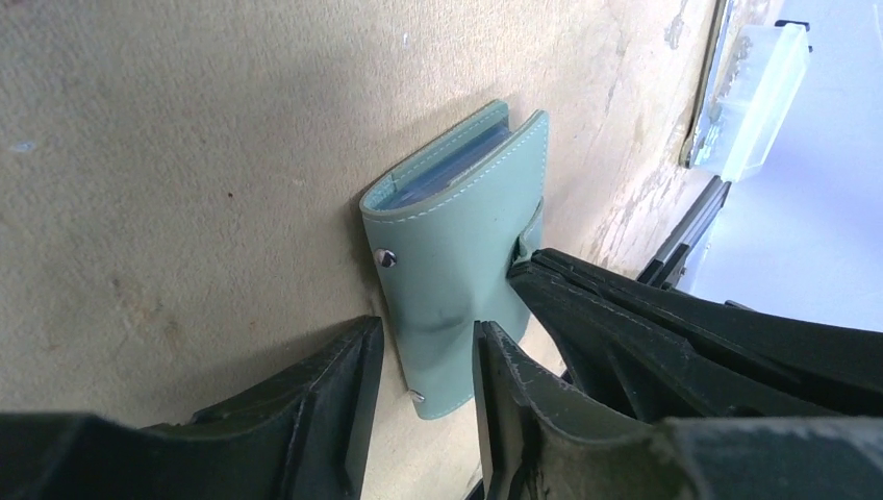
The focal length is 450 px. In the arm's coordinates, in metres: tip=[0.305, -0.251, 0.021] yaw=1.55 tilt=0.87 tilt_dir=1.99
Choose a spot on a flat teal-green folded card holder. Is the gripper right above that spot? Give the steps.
Flat teal-green folded card holder: at (458, 240)
Where the gripper would land: (425, 326)
Offset right in the image ≈ 0.007 m
Offset up in the image ≈ 0.032 m
Image right, in the arm's axes = (cos(yaw), sin(yaw)) = (cos(1.55), sin(1.55)) = (0.021, 1.000)
Image up, in the arm's axes = (-sin(yaw), cos(yaw)) = (-1.000, 0.021)
Move = offset right × image right + offset up × image up = 0.007 × (0.021, 1.000) + 0.032 × (-1.000, 0.021) = (-0.032, 0.008) m
New position = tip + move = (0.305, -0.251) + (-0.032, 0.008) = (0.273, -0.243) m
Distance to move = √((-0.032)² + 0.008²) = 0.033 m
Lined up (within 0.02 m)? 0.033 ≥ 0.02, so no
